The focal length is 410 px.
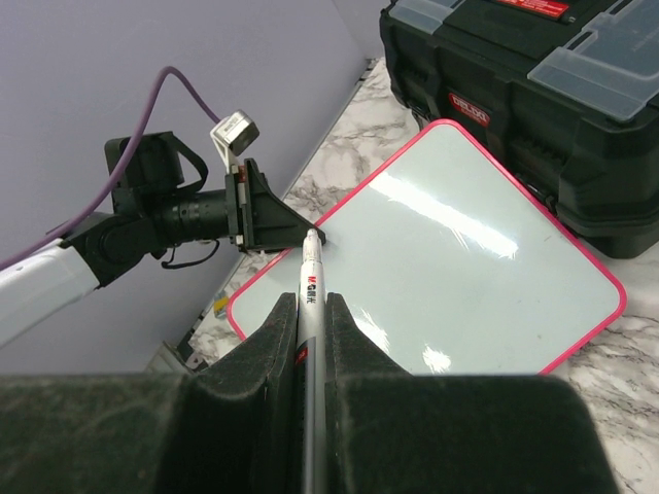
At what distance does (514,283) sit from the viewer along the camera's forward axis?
0.421 metres

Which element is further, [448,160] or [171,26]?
[171,26]

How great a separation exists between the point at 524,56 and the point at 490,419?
431 mm

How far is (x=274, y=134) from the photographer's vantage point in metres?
0.805

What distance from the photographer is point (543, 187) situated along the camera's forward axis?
41.2 cm

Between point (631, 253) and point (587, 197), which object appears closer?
point (587, 197)

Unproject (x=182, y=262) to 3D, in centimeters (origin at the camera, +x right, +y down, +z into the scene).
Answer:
(-27.8, 2.6, 75.0)

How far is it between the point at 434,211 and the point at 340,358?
382 mm

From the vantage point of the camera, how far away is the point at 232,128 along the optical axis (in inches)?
17.47

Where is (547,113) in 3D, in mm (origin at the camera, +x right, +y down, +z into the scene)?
(191, -120, 355)

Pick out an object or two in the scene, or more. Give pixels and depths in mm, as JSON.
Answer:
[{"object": "silver-white marker pen", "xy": [311, 273], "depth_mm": 152}]

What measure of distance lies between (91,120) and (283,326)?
620 millimetres

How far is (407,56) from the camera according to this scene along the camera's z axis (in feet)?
1.750

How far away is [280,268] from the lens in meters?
0.472

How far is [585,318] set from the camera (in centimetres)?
40.3

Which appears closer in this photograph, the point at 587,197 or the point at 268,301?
the point at 587,197

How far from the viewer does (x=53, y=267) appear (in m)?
0.358

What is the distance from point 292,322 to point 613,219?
362 millimetres
